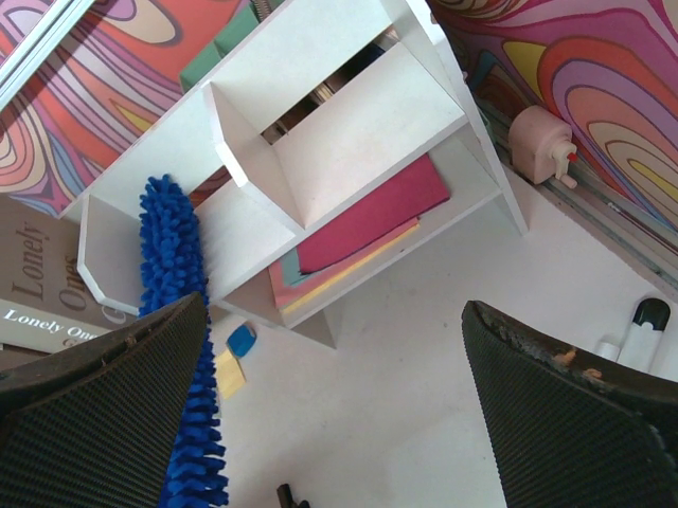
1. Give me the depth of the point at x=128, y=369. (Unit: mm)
About 95 mm.
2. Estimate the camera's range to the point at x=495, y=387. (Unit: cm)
12.0 cm, roughly.
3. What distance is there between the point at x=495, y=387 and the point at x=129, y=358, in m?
Around 0.097 m, point to point.
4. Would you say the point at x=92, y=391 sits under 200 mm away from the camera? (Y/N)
Y.
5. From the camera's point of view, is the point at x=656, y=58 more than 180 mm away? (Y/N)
Y.
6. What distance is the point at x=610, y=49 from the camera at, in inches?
Approximately 13.9 in.
